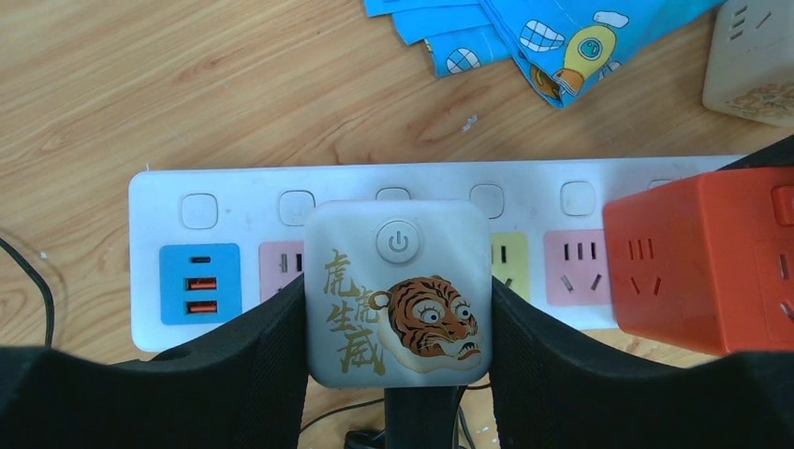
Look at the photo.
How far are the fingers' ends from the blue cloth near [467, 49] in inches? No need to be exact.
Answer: 5
